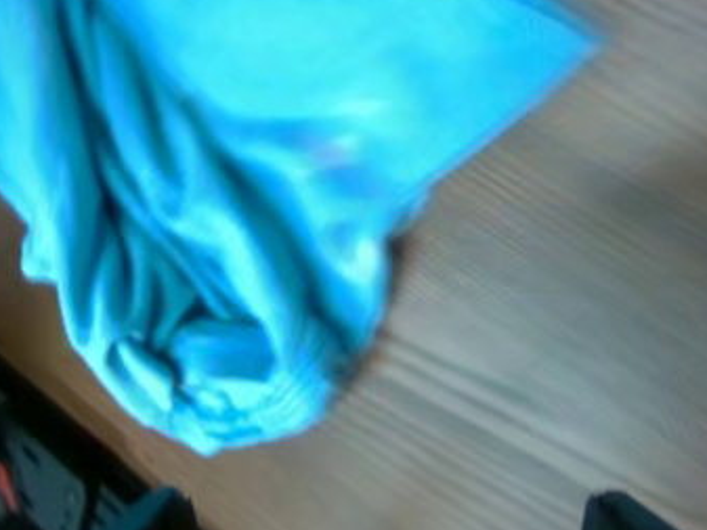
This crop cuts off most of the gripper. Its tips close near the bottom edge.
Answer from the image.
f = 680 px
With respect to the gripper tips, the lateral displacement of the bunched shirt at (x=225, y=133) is 0.068 m to the left.
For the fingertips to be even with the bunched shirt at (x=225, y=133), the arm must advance 0.208 m.
